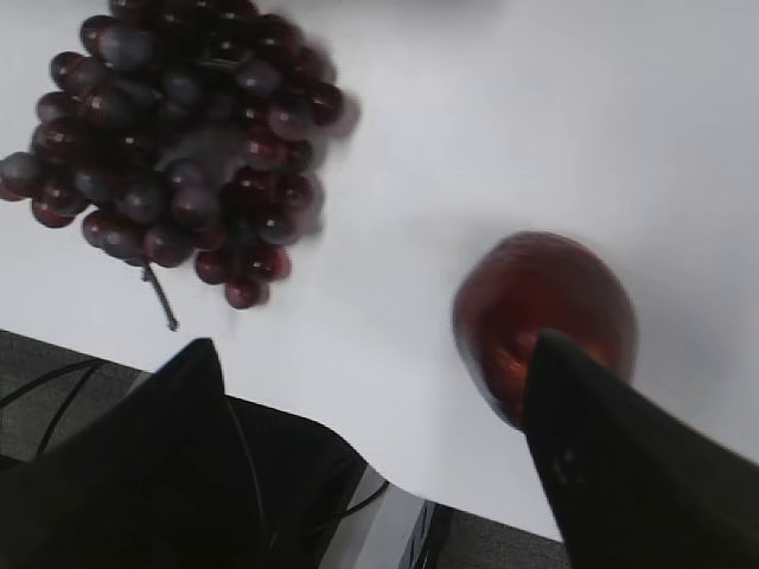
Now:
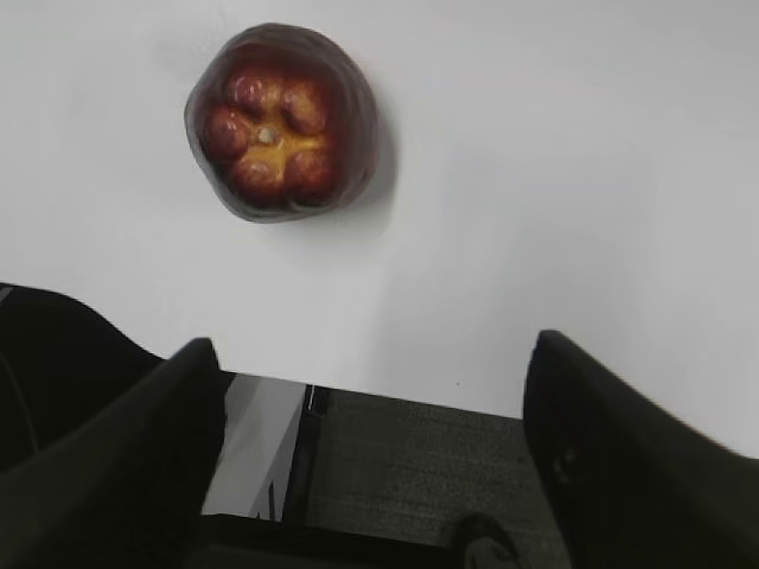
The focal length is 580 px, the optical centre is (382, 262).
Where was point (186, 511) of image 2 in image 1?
on the gripper
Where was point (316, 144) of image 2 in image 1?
hidden
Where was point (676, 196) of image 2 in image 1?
out of view
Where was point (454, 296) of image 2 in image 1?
hidden
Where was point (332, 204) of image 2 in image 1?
hidden
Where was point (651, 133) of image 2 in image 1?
out of view
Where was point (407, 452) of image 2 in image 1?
hidden
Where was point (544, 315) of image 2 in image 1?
out of view
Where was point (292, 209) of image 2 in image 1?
hidden
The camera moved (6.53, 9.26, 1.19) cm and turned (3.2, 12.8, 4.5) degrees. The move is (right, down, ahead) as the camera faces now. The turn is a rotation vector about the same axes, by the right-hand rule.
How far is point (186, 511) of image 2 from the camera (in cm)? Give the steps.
In image 1: it moves with the camera, so can't triangulate
Depth by eye ≈ 10.2 cm
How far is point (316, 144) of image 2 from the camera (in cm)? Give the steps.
In image 1: hidden, so can't triangulate
Depth by eye ≈ 17.9 cm
